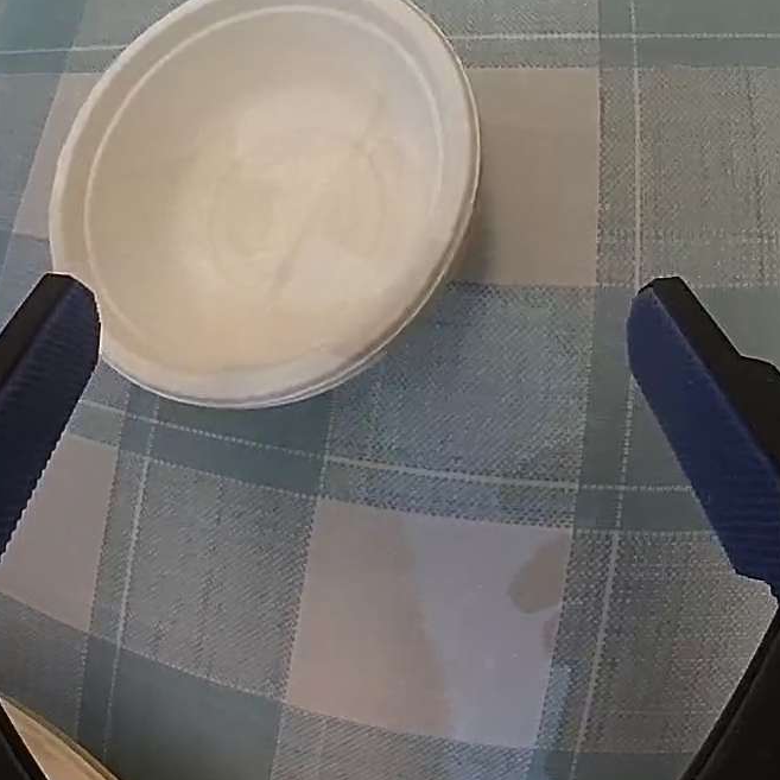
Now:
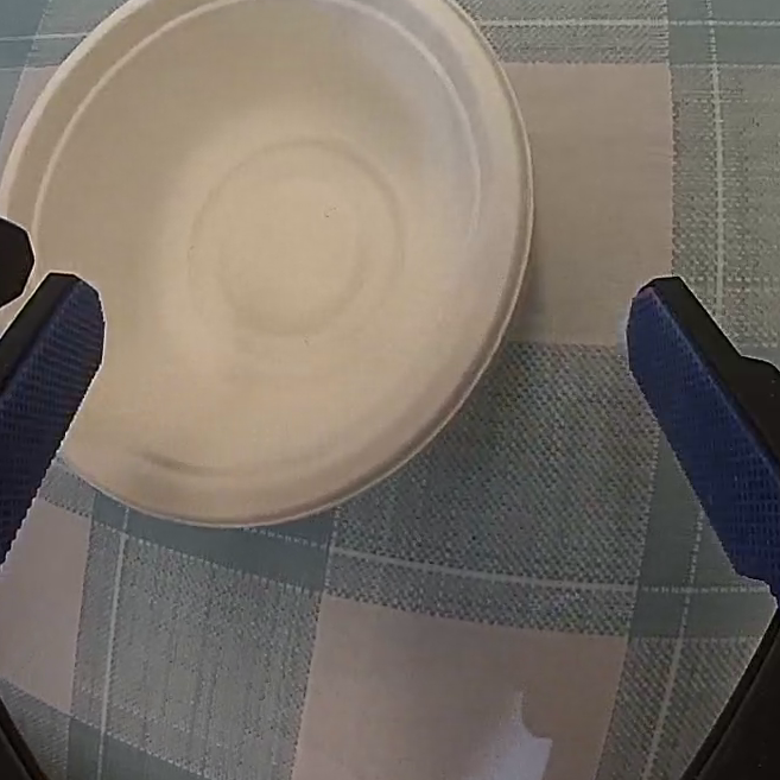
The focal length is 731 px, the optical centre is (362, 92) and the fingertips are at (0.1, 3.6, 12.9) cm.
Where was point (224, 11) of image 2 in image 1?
[240, 25]
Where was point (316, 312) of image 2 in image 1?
[309, 262]
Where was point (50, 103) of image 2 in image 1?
[96, 104]
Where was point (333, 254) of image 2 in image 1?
[323, 217]
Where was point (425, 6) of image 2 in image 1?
[405, 22]
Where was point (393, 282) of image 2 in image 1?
[367, 237]
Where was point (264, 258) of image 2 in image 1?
[267, 221]
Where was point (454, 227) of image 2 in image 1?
[419, 196]
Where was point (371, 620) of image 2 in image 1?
[357, 518]
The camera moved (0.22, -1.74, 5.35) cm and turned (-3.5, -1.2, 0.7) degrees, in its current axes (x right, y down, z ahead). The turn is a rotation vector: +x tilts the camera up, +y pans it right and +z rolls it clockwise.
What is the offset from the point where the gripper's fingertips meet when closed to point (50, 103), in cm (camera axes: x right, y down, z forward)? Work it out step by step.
In image 1: (96, 104)
Lens distortion: too large to triangulate
Depth by eye ≈ 19.7 cm
Right of the camera ≈ -9.0 cm
Down from the camera ≈ 0.3 cm
Offset = (right, down, depth) - fingertips = (-9.0, 0.3, 19.7) - (0.1, 3.6, 12.9) = (-9.1, -3.3, 6.8) cm
Between the fingers? no
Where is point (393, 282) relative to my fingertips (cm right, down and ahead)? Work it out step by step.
In image 1: (367, 237)
Lens distortion: small
Without the rotation = (367, 237) rotated by (3.5, 1.2, -0.7) degrees = (384, 191)
Disparity in y = 191 - 282 = -91 px
Pixels from centre = 191 - 92 = 99 px
Depth = (focal length × move down - pixels from centre × move ahead) / disparity = (731 × (-1.74) - 99 × 5.35) / (-91) = (-1271.94 - 529.65) / (-91) = -1801.59 / (-91) = 19.8 cm
Right of the camera ≈ 0.9 cm
Down from the camera ≈ 5.3 cm
Offset = (right, down, depth) - fingertips = (0.9, 5.3, 19.8) - (0.1, 3.6, 12.9) = (0.8, 1.7, 6.9) cm
Between the fingers? no
